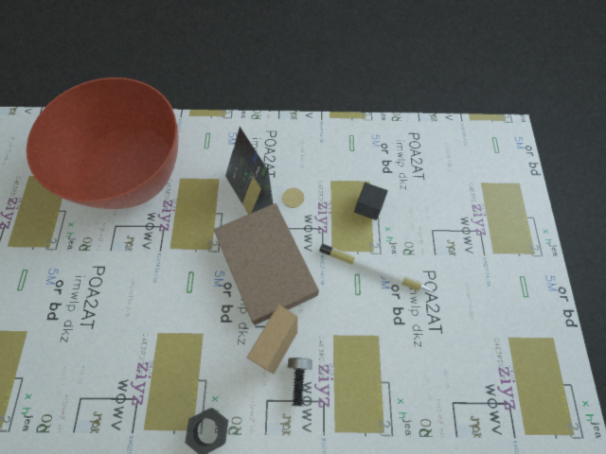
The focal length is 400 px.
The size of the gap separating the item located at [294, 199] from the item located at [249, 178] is 11 mm.
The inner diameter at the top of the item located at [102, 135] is 143 mm.
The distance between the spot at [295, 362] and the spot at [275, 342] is 78 mm.
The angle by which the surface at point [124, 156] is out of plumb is 90 degrees.
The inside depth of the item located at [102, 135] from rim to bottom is 58 mm.
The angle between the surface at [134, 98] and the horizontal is 72 degrees.
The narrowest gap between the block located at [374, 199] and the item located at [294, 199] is 56 mm.
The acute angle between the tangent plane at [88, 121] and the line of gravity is 22 degrees.
